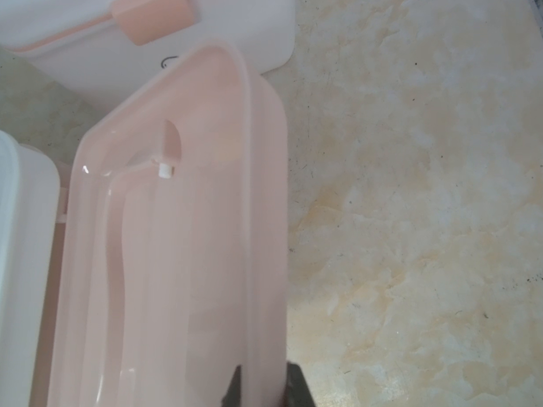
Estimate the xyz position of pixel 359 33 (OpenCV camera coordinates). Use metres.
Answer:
(0.091, -0.165, 0.306)

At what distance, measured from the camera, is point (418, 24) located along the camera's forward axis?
0.30 metres

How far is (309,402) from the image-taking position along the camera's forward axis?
76mm

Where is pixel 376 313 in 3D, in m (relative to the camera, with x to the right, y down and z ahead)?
(0.095, 0.092, 0.272)

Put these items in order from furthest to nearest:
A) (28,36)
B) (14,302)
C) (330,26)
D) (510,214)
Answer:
(330,26)
(510,214)
(28,36)
(14,302)

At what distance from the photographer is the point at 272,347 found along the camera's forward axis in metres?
0.08

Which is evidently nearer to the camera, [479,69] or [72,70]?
[72,70]

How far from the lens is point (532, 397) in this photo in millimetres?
254

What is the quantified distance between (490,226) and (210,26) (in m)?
0.29

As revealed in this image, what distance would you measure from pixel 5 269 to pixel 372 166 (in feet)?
0.91

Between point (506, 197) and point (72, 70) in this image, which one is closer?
point (72, 70)

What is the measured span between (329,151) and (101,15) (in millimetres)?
206

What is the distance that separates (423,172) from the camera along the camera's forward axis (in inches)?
11.17

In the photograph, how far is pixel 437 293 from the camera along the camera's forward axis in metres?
0.27

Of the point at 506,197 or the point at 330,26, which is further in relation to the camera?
the point at 330,26

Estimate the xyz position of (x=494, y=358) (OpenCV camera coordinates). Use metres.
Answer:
(0.192, 0.125, 0.260)

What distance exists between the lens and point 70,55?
0.646 ft

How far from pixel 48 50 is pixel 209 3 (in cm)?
10.7

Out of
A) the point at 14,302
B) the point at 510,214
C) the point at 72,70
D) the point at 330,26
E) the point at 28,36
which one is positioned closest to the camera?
the point at 14,302

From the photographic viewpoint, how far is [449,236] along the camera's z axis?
0.28 metres

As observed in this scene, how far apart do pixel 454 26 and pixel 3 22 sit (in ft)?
1.22

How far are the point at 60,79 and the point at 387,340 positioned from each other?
12.92 inches

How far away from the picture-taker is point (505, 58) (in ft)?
0.96
